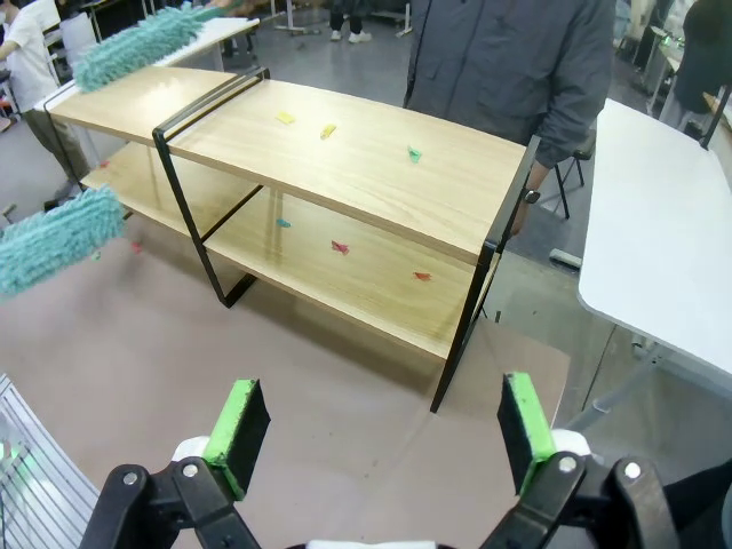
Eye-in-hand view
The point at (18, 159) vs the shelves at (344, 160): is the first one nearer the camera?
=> no
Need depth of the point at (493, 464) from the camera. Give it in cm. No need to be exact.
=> That's 54 cm.
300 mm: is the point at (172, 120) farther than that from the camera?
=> yes
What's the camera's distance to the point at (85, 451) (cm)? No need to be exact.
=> That's 53 cm.
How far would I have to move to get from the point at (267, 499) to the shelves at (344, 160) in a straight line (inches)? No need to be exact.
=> The distance is about 18 in.
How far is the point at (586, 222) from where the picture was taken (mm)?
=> Roughly 2070 mm.
